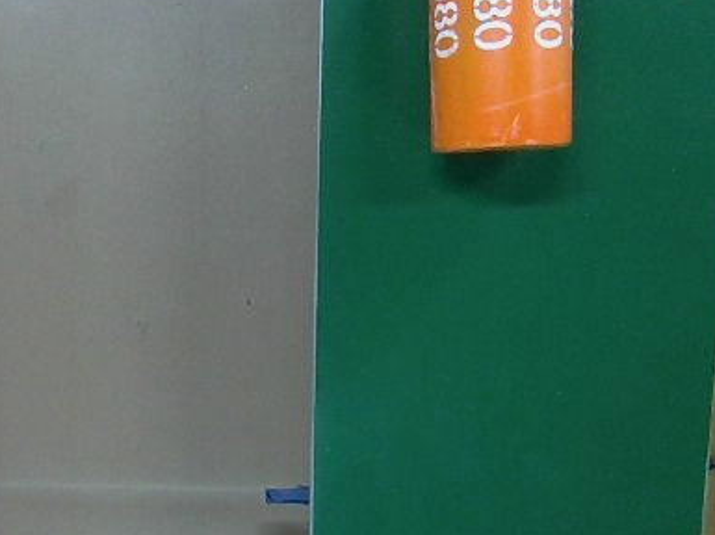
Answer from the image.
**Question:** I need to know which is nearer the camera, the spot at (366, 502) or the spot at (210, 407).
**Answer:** The spot at (366, 502)

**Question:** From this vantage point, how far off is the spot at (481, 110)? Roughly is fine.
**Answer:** Approximately 284 mm

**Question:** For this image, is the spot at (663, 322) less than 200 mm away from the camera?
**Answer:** No

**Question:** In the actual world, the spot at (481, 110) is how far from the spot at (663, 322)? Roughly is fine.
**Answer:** Approximately 108 mm

